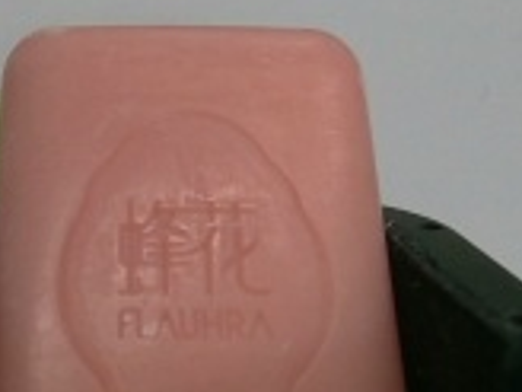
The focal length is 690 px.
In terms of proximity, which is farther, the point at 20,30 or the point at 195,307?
the point at 20,30

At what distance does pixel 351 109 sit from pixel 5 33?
16.2cm

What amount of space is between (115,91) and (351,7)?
0.621 ft

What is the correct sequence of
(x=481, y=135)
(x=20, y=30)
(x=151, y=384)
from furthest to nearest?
(x=481, y=135) → (x=20, y=30) → (x=151, y=384)

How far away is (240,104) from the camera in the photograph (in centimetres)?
9.0

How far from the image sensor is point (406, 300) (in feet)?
0.293

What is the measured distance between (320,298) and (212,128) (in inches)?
0.95

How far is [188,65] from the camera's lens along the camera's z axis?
9.0 cm

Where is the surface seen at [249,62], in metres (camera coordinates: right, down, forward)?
(-0.002, -0.017, 0.092)

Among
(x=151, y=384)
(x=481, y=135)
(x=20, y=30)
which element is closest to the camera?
(x=151, y=384)

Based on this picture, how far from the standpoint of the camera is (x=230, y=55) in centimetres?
9.2

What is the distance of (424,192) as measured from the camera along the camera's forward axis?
22.5 centimetres

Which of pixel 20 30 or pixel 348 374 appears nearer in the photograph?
pixel 348 374

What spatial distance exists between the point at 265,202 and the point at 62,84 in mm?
30

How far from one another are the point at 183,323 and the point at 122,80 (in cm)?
3.2

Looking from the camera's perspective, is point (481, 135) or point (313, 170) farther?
point (481, 135)

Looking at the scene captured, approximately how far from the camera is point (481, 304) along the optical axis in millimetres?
79

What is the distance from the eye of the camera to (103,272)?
78 mm

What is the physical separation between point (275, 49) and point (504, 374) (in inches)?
1.86

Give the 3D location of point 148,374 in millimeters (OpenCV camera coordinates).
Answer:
(-13, 20, 75)

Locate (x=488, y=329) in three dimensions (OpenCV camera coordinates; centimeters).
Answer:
(2.2, 1.4, 7.6)

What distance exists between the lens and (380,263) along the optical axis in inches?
3.51

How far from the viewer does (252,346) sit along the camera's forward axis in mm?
79
